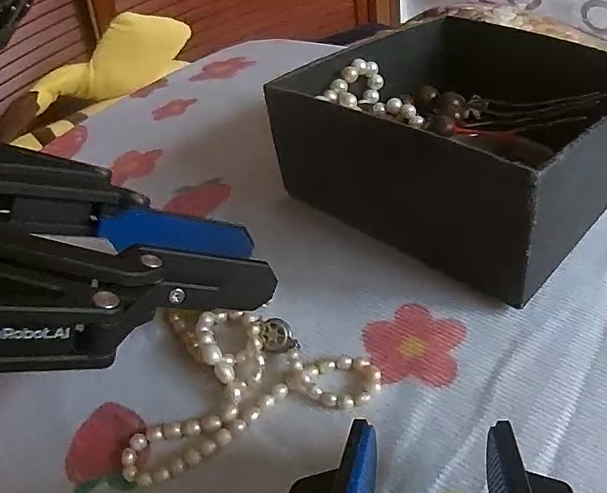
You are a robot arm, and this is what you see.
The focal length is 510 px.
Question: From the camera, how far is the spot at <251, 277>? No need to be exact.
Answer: Maybe 17 cm.

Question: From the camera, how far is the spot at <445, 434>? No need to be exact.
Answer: Maybe 14 cm.

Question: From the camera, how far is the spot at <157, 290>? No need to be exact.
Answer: Maybe 14 cm.

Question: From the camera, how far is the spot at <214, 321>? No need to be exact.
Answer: Maybe 18 cm.

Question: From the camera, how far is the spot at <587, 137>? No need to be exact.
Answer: Maybe 14 cm.

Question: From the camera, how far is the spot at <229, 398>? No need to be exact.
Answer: Maybe 16 cm.

